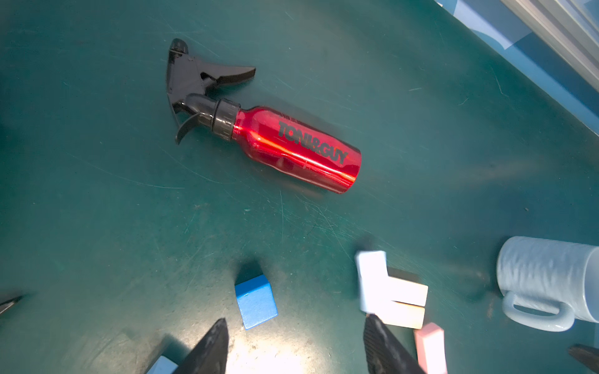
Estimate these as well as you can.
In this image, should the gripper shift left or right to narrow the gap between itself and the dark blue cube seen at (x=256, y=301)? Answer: left
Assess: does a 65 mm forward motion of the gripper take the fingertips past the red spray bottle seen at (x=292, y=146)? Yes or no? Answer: No
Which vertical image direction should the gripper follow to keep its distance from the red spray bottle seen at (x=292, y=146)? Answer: down
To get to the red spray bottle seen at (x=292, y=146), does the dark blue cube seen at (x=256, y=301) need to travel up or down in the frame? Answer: up
